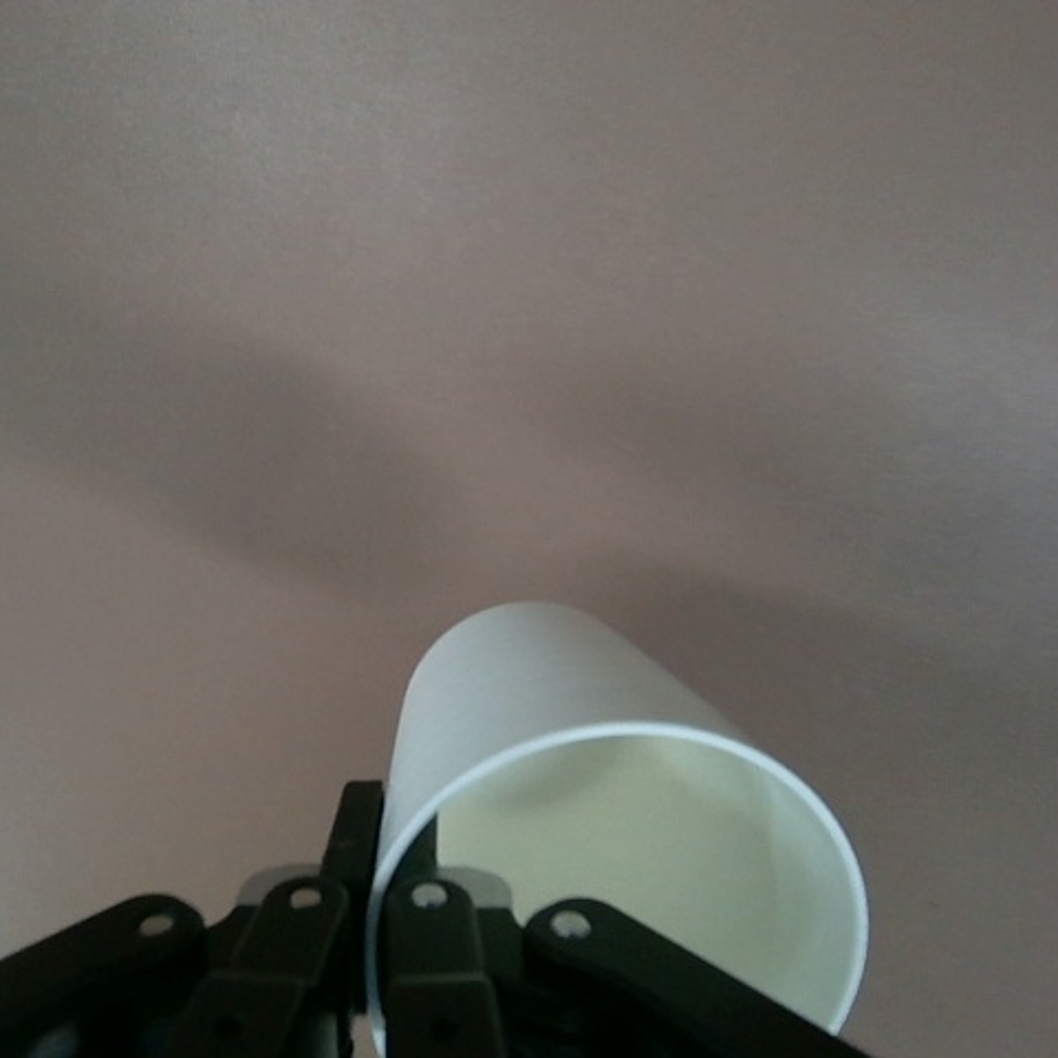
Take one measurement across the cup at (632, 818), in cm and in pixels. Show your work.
Real span ~ 7.2 cm
Endpoints: (382, 826), (831, 813)
Span in the image = sqrt((831 - 382)**2 + (826 - 813)**2) = 449 px
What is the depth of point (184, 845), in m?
0.359
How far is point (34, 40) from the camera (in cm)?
27.2
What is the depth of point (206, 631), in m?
0.327
